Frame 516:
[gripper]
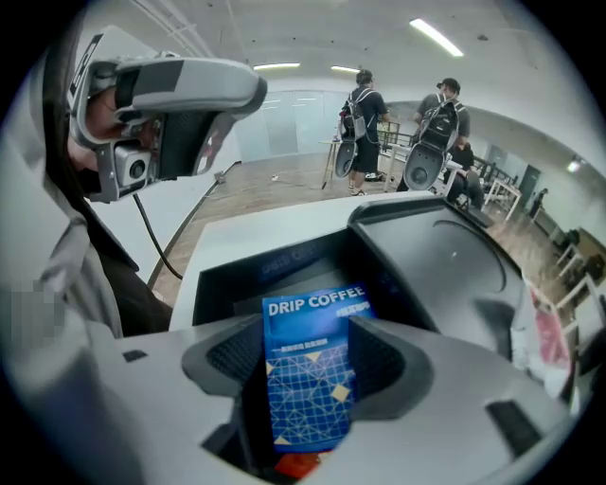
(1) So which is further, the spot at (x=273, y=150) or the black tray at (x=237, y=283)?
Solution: the spot at (x=273, y=150)
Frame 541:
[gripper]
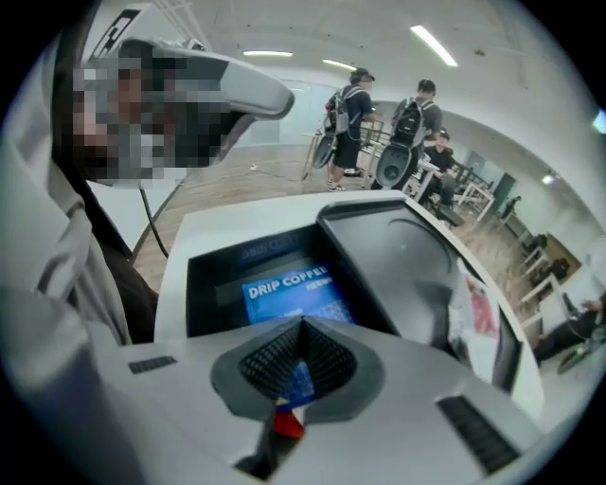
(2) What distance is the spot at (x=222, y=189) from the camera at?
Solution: around 1874 millimetres
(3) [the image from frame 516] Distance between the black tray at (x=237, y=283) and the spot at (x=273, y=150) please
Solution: around 5534 millimetres
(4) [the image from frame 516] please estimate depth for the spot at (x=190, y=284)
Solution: around 152 millimetres
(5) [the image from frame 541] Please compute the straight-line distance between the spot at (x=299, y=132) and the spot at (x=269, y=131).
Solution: around 1032 millimetres
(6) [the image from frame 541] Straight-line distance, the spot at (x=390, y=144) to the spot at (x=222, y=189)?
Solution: around 2204 millimetres
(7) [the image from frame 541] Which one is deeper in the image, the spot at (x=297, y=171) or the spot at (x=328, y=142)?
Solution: the spot at (x=297, y=171)
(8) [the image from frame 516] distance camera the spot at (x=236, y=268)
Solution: around 103 millimetres
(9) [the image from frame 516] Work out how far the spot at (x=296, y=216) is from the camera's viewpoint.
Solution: around 254 millimetres
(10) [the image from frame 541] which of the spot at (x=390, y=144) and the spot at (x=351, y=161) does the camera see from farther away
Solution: the spot at (x=351, y=161)
